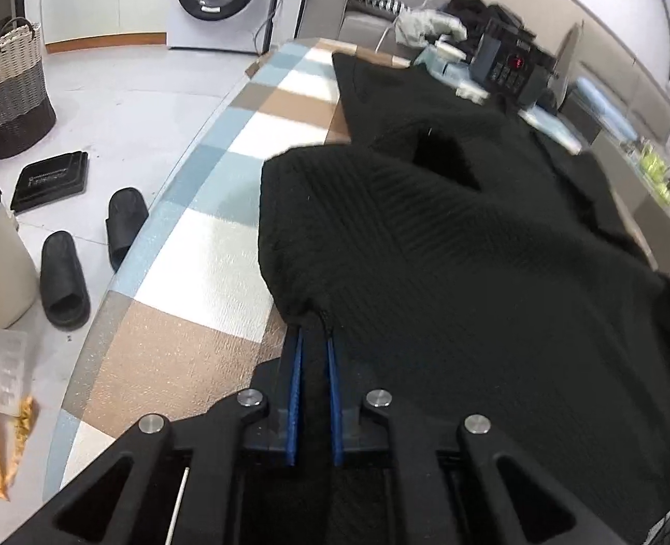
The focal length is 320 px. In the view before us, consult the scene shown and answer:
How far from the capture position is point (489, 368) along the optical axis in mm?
161

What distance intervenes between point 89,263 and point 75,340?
0.22 m

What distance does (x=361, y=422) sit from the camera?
0.08 meters

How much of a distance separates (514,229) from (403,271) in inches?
3.89

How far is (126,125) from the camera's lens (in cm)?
100.3

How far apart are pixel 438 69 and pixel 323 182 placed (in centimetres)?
126.8

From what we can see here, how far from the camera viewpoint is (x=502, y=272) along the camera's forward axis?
0.20m

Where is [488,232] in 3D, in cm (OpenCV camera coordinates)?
(10.4, -2.6, 19.8)

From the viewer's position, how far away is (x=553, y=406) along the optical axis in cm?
15.4

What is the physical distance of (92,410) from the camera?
0.10 metres

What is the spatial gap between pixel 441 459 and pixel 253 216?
17.4 centimetres

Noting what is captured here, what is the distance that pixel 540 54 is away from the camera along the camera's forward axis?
27.94 inches

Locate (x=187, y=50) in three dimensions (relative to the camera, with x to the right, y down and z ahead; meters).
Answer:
(-0.952, -1.455, 1.562)

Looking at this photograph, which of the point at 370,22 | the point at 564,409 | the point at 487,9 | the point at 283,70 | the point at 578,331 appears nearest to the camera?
the point at 564,409

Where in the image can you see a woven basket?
(7, 88)

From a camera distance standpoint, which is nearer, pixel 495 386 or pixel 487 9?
pixel 495 386

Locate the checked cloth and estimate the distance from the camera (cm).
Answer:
(199, 265), 16.7 cm

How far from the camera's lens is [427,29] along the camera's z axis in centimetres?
117.2

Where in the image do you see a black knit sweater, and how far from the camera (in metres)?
(479, 265), 0.194 metres

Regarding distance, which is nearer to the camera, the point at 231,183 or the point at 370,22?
the point at 231,183
